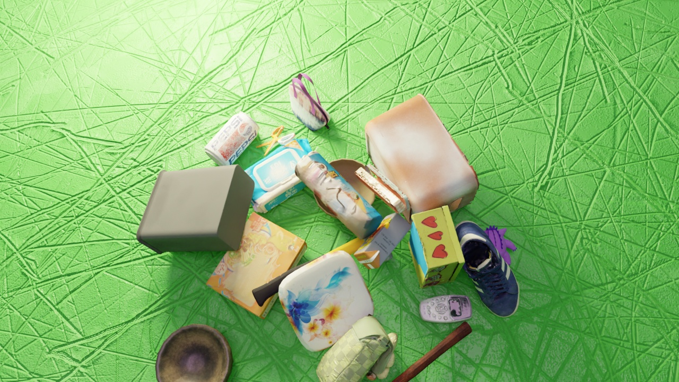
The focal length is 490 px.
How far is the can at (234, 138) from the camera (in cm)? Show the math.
Edges: (251, 118), (213, 160)
Real span across the line of sight ≈ 14.4 cm
Span in the image = √((251 - 213)² + (160 - 118)²) = 57 px
Depth = focal length × real span / span in the image = 490 × 14.4 / 57 = 123.8 cm
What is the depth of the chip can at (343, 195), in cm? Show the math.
Edges: (300, 159), (372, 232)
Real span across the line of sight ≈ 23.1 cm
Span in the image = √((372 - 300)² + (232 - 159)²) = 103 px
Depth = focal length × real span / span in the image = 490 × 23.1 / 103 = 109.9 cm
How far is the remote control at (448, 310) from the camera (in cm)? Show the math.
Edges: (419, 310), (471, 307)
Real span across the line of sight ≈ 11.5 cm
Span in the image = √((471 - 419)² + (310 - 307)²) = 52 px
Depth = focal length × real span / span in the image = 490 × 11.5 / 52 = 108.4 cm
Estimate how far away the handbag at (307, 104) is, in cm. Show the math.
Edges: (300, 73), (328, 128)
Real span across the line of sight ≈ 15.4 cm
Span in the image = √((328 - 300)² + (128 - 73)²) = 62 px
Depth = focal length × real span / span in the image = 490 × 15.4 / 62 = 121.7 cm
